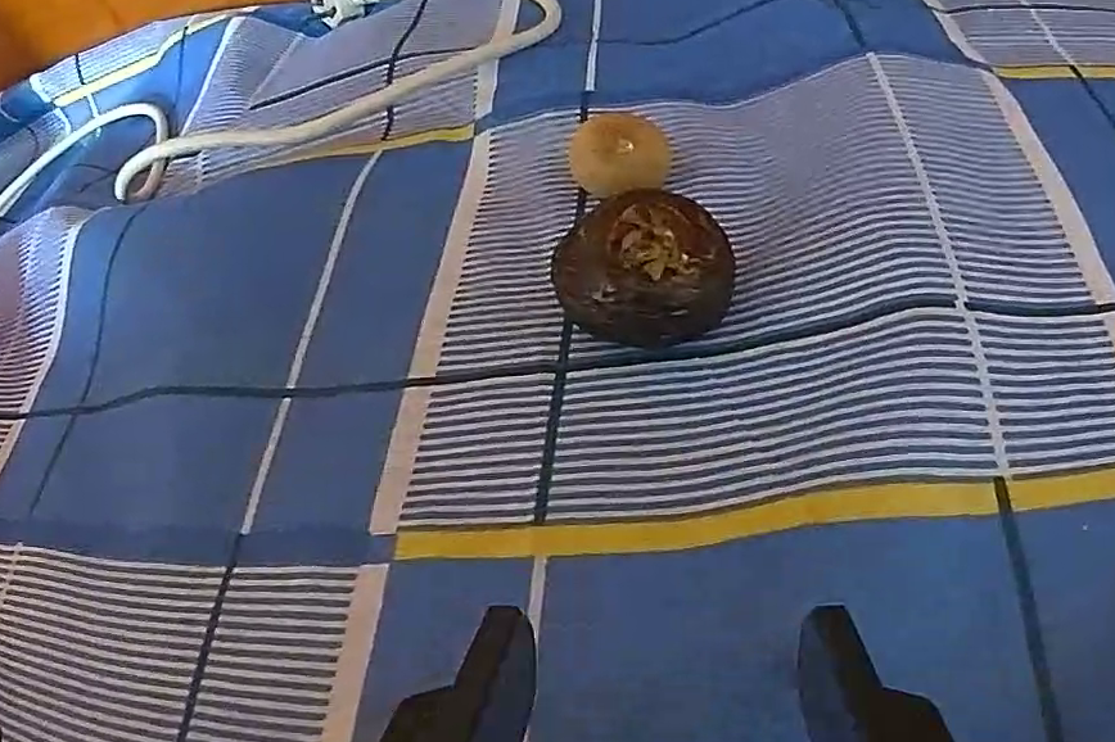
Query: the dark brown round fruit at <642, 268> how wide
(in m)
Result: about 0.042 metres
